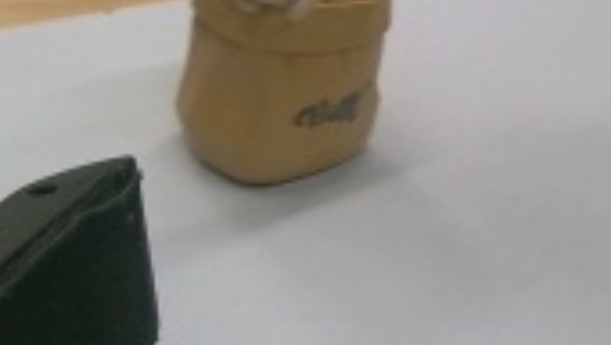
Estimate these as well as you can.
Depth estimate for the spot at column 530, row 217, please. Maybe 324 millimetres.
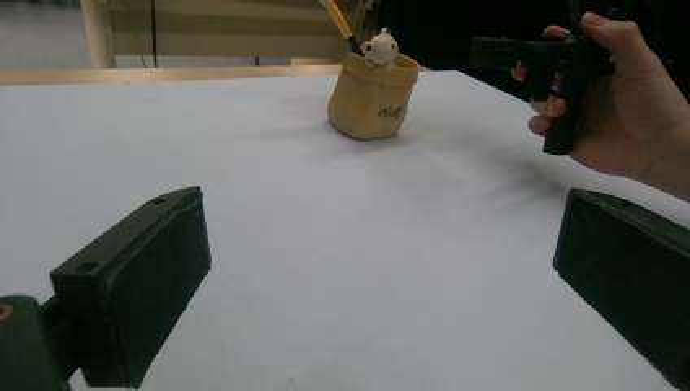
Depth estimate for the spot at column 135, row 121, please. Maybe 304 millimetres.
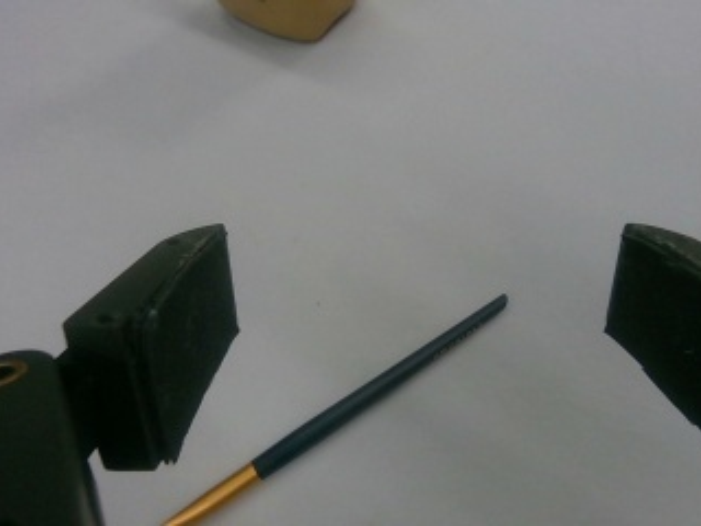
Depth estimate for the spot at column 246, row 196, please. Maybe 222 millimetres.
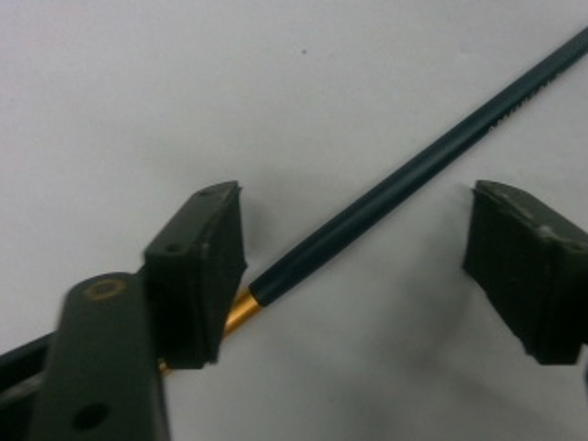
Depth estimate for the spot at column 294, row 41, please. Maybe 104 millimetres.
